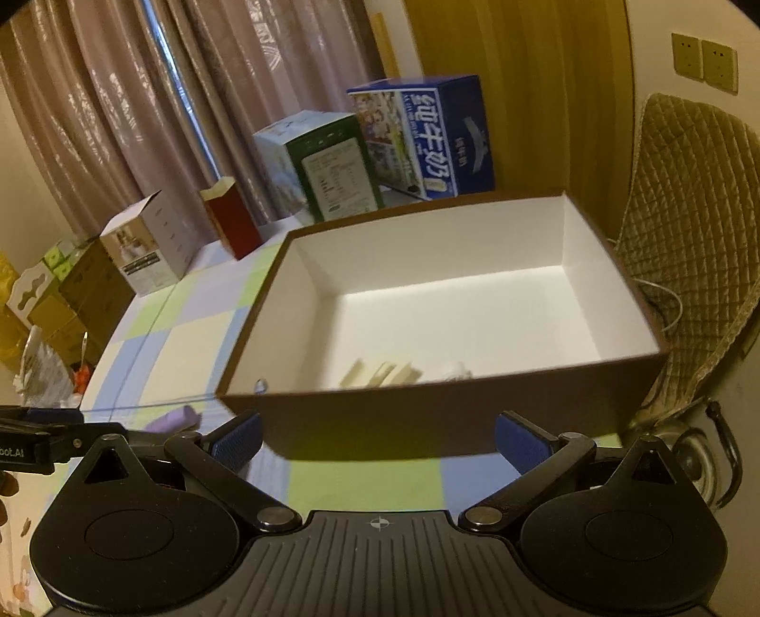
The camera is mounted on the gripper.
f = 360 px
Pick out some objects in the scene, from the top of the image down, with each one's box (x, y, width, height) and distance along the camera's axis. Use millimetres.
blue milk carton box: [347, 75, 148, 125], 509 mm
green and white box: [254, 111, 129, 110], 504 mm
brown cardboard box: [200, 177, 63, 83], 634 mm
white product box: [101, 191, 100, 104], 613 mm
open brown cardboard box: [218, 193, 449, 266], 399 mm
small beige plastic object: [339, 358, 26, 30], 392 mm
small beige plastic object: [367, 362, 29, 24], 382 mm
small beige plastic object: [382, 363, 31, 23], 376 mm
purple cylindrical object: [142, 405, 58, 29], 388 mm

